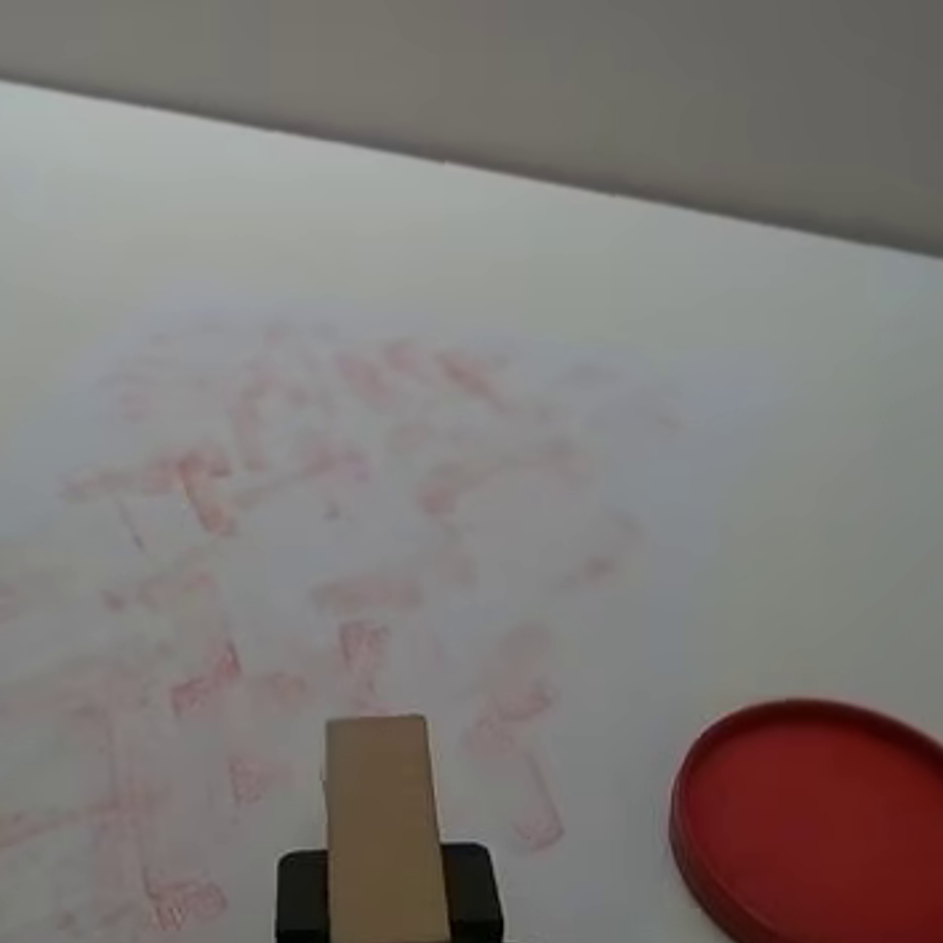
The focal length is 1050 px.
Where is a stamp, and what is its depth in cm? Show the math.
Location: (384, 875)
Endpoints: (327, 883), (447, 876)
Size in pixels = sqrt((447 - 327)**2 + (883 - 876)**2) = 120 px
Physical size ~ 1.8 cm
Depth = focal length * physical size / size in pixels = 1050 * 1.8 / 120 = 15.8 cm
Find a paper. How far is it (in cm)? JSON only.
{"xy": [177, 664], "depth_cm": 24.0}
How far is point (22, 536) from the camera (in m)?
0.276
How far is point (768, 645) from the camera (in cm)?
24.6
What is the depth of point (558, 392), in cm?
32.9
